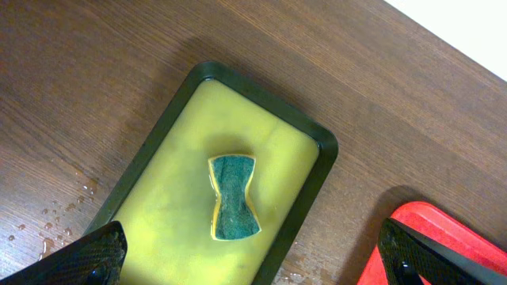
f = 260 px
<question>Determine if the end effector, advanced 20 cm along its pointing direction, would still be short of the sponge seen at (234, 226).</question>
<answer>no</answer>
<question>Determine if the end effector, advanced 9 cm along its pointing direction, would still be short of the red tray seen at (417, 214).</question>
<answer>yes</answer>
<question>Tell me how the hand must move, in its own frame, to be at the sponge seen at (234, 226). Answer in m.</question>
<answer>0.021 m left / 0.130 m down / 0.139 m forward</answer>
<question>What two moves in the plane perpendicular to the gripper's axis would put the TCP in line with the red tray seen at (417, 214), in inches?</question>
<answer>8.6 in right / 6.4 in down</answer>
